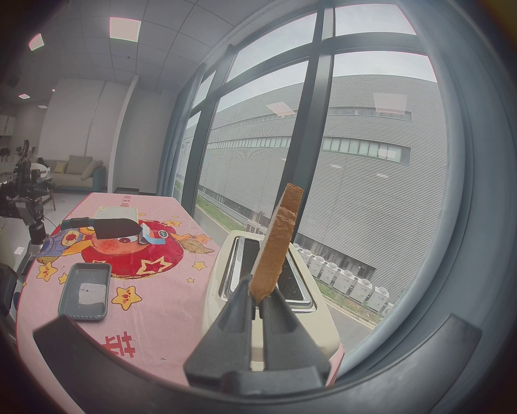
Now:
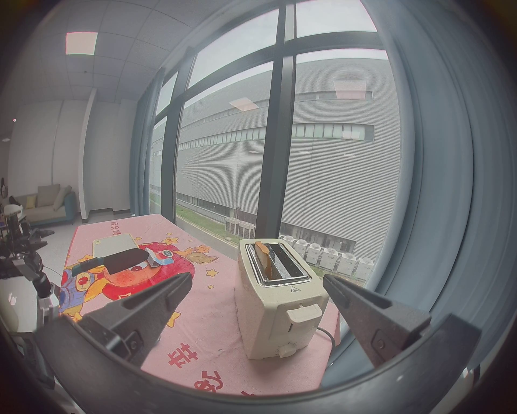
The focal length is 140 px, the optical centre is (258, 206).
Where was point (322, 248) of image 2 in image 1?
[339, 269]
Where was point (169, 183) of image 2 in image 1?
[193, 172]
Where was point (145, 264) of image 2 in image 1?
[135, 238]
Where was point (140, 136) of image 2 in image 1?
[175, 125]
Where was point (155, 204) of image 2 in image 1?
[179, 192]
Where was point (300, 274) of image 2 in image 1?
[299, 297]
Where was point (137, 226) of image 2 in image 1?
[147, 204]
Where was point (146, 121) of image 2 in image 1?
[182, 112]
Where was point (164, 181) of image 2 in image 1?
[189, 170]
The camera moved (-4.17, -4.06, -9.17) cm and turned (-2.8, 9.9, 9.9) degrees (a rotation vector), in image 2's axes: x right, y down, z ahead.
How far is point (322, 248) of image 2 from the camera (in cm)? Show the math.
In image 1: (339, 269)
Lens distortion: too large to triangulate
Estimated depth ~ 64.0 cm
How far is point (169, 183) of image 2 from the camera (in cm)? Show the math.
In image 1: (193, 172)
Lens distortion: too large to triangulate
Estimated depth ~ 154.7 cm
